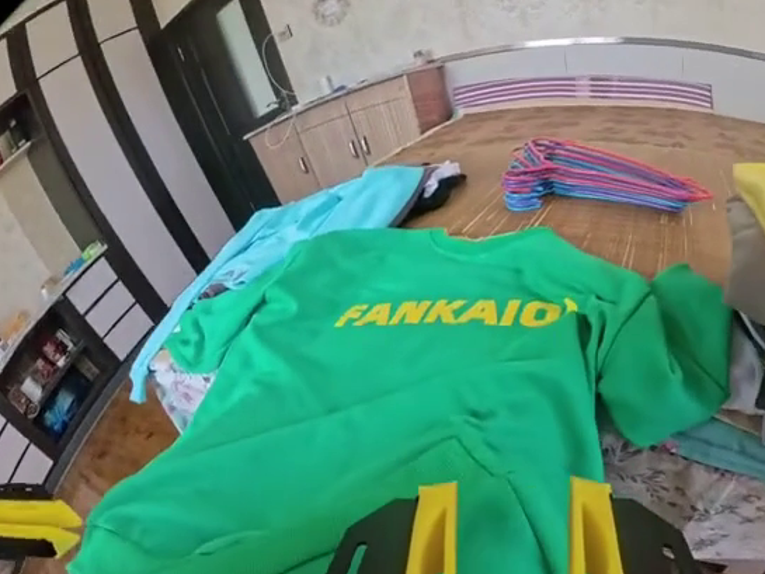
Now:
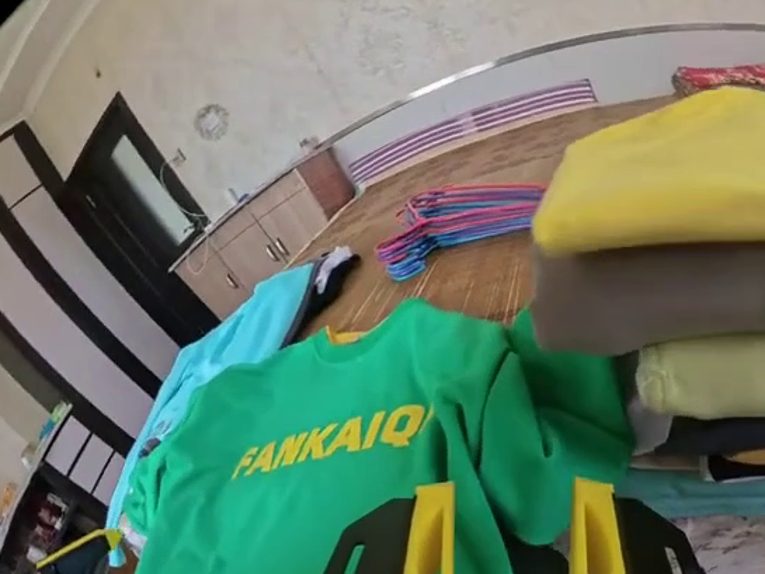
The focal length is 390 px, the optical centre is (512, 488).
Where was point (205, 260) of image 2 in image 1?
[284, 137]
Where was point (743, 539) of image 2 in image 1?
[761, 514]
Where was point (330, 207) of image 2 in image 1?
[425, 121]
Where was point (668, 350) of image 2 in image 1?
out of view
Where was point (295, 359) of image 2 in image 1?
[411, 241]
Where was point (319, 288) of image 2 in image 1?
[427, 192]
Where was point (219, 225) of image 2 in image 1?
[309, 108]
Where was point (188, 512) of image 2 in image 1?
[277, 345]
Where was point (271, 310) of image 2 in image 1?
[378, 196]
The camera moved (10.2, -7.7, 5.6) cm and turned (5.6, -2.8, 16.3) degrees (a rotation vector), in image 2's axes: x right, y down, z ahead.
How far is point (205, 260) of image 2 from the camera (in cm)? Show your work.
In image 1: (284, 137)
Lens distortion: too large to triangulate
Depth by eye ~ 171.5 cm
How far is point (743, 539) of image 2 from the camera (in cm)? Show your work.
In image 1: (761, 514)
Lens distortion: too large to triangulate
Depth by eye ~ 37.5 cm
